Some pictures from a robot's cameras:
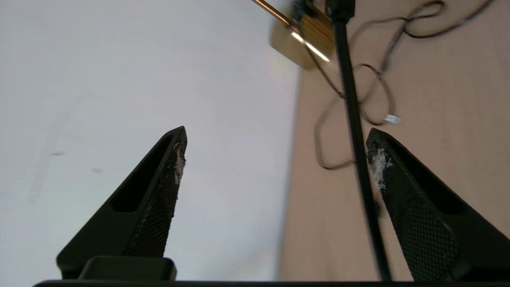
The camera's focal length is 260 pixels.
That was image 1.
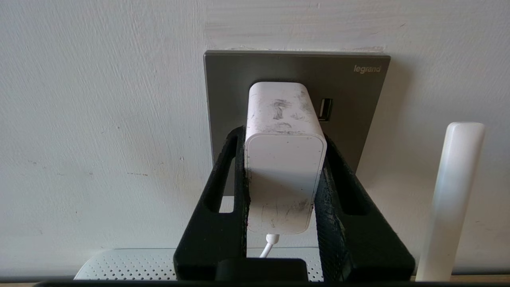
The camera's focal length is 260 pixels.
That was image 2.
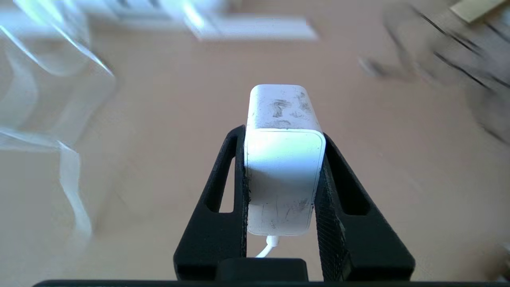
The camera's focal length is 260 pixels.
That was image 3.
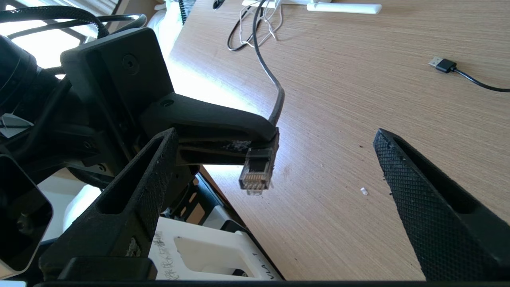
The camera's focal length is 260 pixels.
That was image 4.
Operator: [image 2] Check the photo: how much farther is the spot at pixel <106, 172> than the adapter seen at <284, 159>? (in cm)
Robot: 7.1
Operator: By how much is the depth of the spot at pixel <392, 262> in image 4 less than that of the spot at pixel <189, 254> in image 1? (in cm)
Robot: 8.1
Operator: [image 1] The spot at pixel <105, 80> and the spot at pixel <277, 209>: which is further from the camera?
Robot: spot at pixel <277, 209>
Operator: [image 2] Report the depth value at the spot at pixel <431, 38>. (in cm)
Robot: 13.0
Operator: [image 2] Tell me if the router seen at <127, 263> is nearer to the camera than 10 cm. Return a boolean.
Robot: false
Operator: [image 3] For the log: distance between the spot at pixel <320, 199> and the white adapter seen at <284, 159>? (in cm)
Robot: 2.1
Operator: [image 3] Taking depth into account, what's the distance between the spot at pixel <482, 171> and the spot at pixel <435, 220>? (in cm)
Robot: 17.5
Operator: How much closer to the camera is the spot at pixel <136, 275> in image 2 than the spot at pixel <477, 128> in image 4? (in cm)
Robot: 8.7
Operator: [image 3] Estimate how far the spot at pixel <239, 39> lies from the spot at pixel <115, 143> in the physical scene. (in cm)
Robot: 19.5
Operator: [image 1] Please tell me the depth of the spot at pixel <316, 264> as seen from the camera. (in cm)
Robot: 41.0
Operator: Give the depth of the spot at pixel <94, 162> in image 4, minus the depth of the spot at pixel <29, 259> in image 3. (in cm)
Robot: -7.0
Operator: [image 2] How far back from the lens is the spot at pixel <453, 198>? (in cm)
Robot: 19.4
